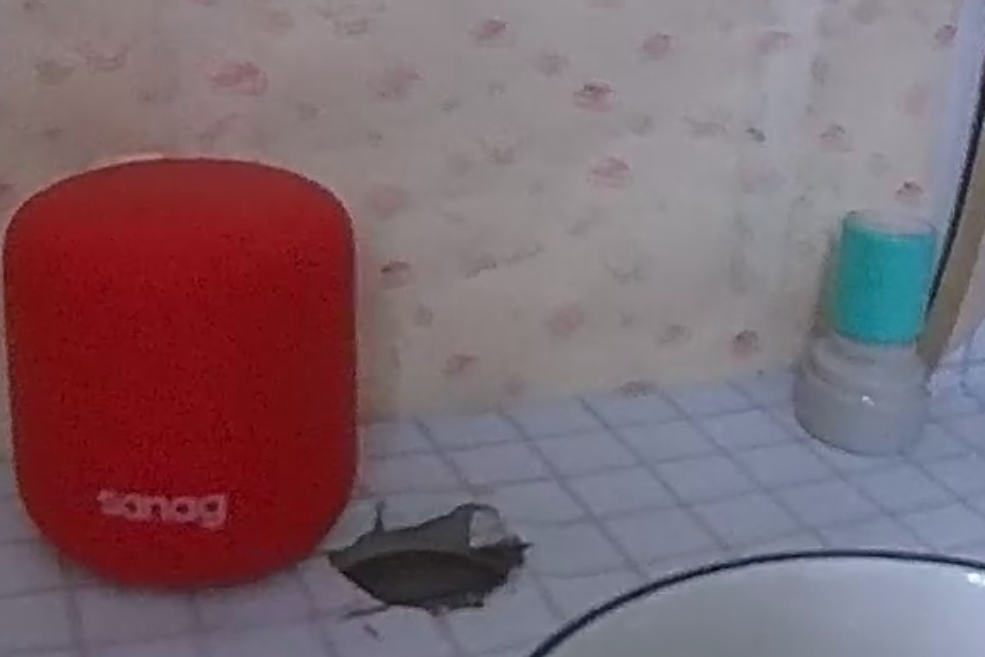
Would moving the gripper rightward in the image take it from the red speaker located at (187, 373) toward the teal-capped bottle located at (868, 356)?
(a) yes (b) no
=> (a) yes
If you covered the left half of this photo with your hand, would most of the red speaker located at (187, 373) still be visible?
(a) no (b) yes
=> (a) no
